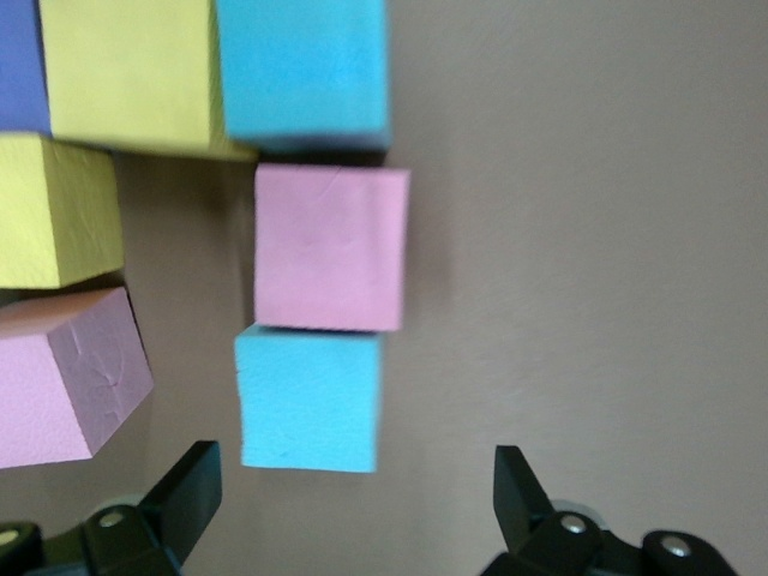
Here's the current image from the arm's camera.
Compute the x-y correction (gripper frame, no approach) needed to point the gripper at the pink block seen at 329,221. Left 1.2 cm, up 8.8 cm
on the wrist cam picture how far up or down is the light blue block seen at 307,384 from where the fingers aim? Up 2.4 cm
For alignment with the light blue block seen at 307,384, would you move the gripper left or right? Left
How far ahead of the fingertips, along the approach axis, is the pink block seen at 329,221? 2.2 cm
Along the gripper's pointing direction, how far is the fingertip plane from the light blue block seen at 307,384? 2.3 cm
